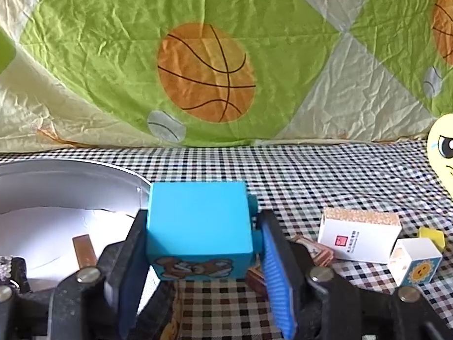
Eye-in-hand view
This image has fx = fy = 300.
<question>Ignore everything else; how wide is the blue plastic cube block at (198, 223)?
1: 72 mm
2: 38 mm
3: 20 mm</question>
<answer>2: 38 mm</answer>
<question>Estimate the distance between the camera and the small white cube at (413, 263).
1: 317 mm
2: 114 mm
3: 69 mm
4: 190 mm</question>
<answer>4: 190 mm</answer>
<question>Estimate the distance that separates the small white cube at (413, 263) and the blue plastic cube block at (198, 223).
1: 148 mm
2: 209 mm
3: 293 mm
4: 105 mm</question>
<answer>2: 209 mm</answer>
<question>Please report the distance between the lens and the blue plastic cube block at (198, 223).
1: 54 mm
2: 106 mm
3: 208 mm</question>
<answer>2: 106 mm</answer>
